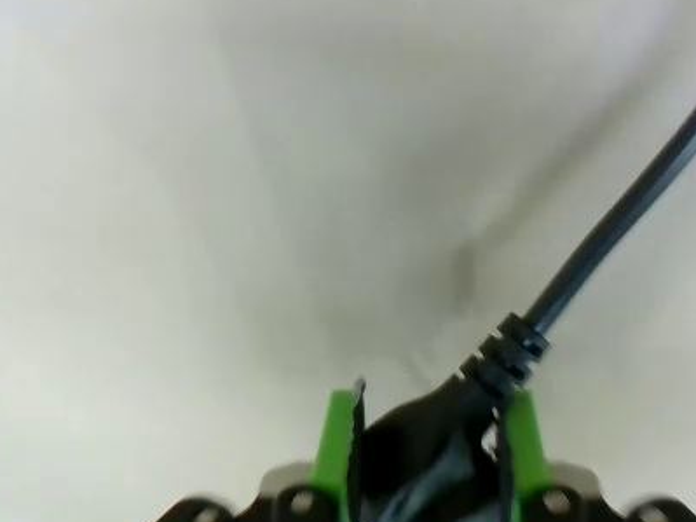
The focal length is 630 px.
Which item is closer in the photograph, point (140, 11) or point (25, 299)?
point (140, 11)

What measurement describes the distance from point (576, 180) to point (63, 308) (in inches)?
7.11

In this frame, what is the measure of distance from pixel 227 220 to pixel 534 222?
9.0 centimetres

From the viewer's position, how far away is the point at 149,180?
0.619 feet

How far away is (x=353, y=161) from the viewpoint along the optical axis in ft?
0.563

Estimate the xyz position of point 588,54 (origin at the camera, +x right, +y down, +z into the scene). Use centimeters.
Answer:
(6.0, -5.2, 14.6)

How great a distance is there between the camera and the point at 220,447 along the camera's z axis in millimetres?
228

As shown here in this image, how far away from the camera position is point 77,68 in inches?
7.04

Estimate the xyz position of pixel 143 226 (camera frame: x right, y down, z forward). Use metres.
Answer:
(-0.066, -0.011, 0.196)

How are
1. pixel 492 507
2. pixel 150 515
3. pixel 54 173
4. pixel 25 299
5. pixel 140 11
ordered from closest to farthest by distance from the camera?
pixel 492 507 < pixel 140 11 < pixel 54 173 < pixel 25 299 < pixel 150 515

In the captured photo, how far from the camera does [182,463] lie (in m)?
0.237

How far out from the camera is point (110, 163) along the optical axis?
18.9 centimetres

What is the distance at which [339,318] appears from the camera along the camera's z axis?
0.193 m

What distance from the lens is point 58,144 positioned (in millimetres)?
191

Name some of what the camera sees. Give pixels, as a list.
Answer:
- cable [668, 161]

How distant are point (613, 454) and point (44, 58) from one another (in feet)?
0.746

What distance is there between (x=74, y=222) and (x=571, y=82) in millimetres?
162

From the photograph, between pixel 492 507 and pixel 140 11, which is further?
pixel 140 11
